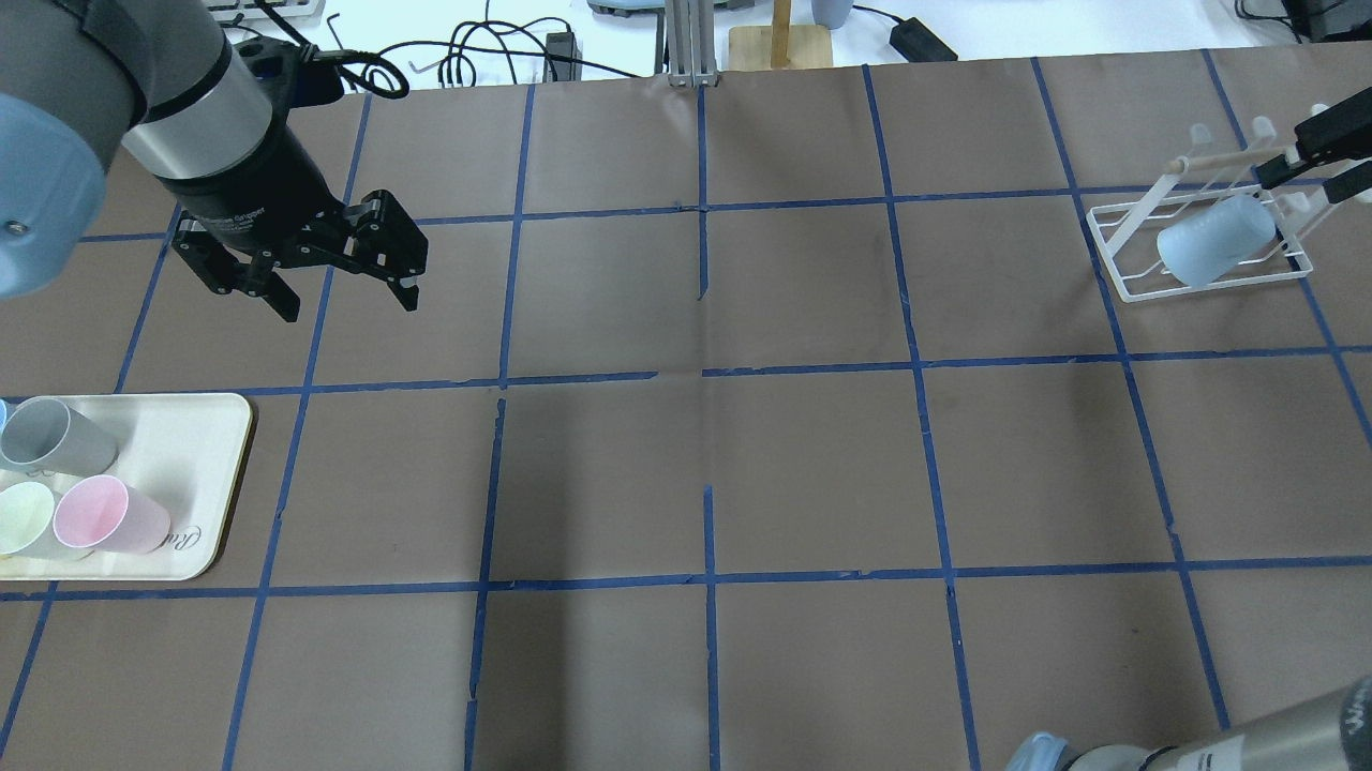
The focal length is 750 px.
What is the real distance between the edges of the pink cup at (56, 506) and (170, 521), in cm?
10.3
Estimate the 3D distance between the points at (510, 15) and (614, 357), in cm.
72.9
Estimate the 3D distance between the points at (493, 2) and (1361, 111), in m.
1.199
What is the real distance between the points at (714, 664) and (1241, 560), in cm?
55.1
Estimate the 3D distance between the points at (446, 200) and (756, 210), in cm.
41.7
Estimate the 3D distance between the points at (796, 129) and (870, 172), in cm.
12.4
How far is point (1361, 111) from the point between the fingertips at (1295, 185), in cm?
11.1
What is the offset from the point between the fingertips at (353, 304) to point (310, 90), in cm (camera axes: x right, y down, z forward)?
1.5, -12.5, -9.4
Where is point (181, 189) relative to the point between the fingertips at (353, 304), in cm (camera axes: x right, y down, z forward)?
-2.6, -4.7, -15.3
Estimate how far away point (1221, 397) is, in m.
0.835
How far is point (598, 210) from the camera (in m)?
0.989
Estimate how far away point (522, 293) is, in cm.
94.4
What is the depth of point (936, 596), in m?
0.767
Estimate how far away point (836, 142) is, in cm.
101.0
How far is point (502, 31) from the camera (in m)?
1.225
